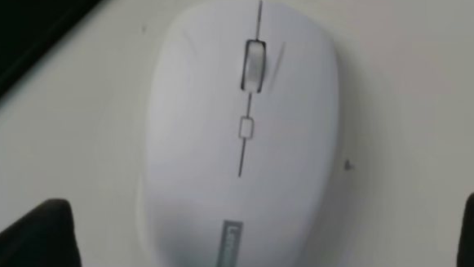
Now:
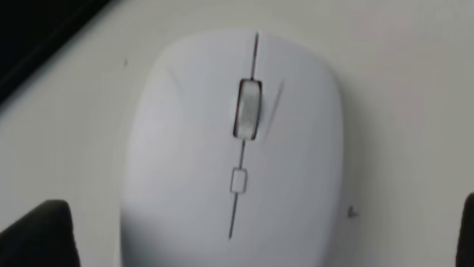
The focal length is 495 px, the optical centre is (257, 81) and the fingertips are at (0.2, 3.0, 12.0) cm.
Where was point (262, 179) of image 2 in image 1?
[267, 128]
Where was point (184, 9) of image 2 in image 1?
out of view
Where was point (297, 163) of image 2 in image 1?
[298, 114]
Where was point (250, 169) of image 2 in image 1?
[256, 118]
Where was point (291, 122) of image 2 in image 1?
[293, 78]
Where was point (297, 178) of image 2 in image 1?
[298, 128]
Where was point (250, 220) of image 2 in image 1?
[257, 164]
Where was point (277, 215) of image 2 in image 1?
[281, 160]
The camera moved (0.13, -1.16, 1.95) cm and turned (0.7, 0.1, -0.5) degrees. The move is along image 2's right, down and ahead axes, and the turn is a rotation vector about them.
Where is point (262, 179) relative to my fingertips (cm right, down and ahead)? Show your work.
In image 1: (267, 128)
Lens distortion: small
With the camera's turn undone = (267, 128) rotated by (-0.7, -0.1, 0.5) degrees = (266, 134)
Shift in y = 134 - 179 = -45 px
Pixels from centre = 134 - 81 = 53 px
Depth = (focal length · move down - pixels from centre · move ahead) / shift = (495 · (-1.16) - 53 · 1.95) / (-45) = (-574.2 - 103.35) / (-45) = -677.55 / (-45) = 15.1 cm
Right of the camera = (x - centre x) · depth / focal length = (262 - 257) · 15.1 / 495 = 0.2 cm
Down from the camera = (y - centre y) · depth / focal length = (179 - 81) · 15.1 / 495 = 3.0 cm
Offset = (right, down, depth) - fingertips = (0.2, 3.0, 15.1) - (0.2, 3.0, 12.0) = (0.0, 0.0, 3.1) cm
If I closed now, would that point be between the fingertips? no
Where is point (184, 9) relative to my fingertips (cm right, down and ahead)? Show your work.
In image 1: out of view, so can't triangulate
Depth by eye ≈ 17.2 cm
Right of the camera = (x - centre x) · depth / focal length = (184 - 257) · 17.2 / 495 = -2.5 cm
Down from the camera = (y - centre y) · depth / focal length = (9 - 81) · 17.2 / 495 = -2.5 cm
Offset = (right, down, depth) - fingertips = (-2.5, -2.5, 17.2) - (0.2, 3.0, 12.0) = (-2.7, -5.5, 5.2) cm
If I closed now, would that point be between the fingertips? no
